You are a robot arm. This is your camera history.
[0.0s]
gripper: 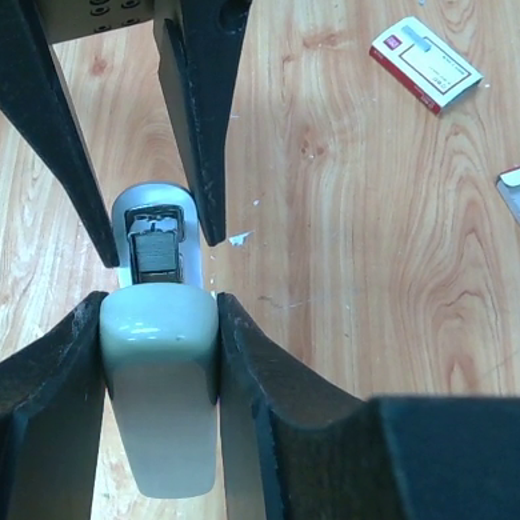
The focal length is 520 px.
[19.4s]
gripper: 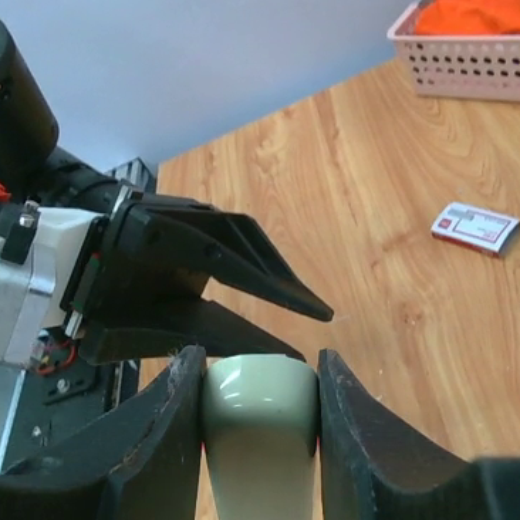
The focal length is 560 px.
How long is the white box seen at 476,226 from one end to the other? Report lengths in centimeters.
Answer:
6.8 cm
